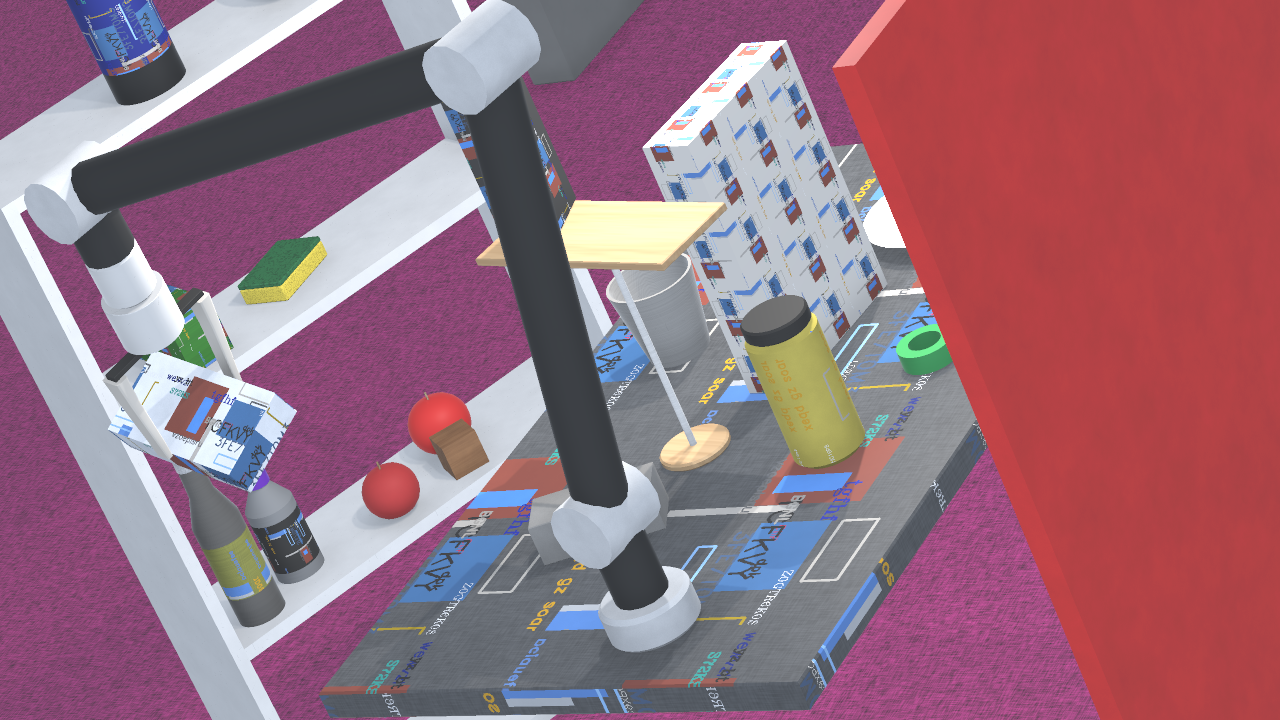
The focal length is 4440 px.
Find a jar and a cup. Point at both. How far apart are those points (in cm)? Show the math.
Jar: at (802, 382), depth ~ 390.9 cm
Cup: at (665, 311), depth ~ 419.8 cm
Difference across the image ~ 13.6 cm
Depth difference = 419.8 - 390.9 = 28.9 cm
Total distance = sqrt(difference across the image**2 + depth difference**2) = sqrt(13.6**2 + 28.9**2) = 31.9 cm
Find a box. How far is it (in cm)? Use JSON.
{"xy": [767, 197], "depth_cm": 406.8}
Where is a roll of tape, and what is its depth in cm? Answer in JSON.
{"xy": [923, 351], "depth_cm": 403.0}
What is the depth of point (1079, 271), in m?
3.49
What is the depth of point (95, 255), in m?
3.94
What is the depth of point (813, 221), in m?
4.12
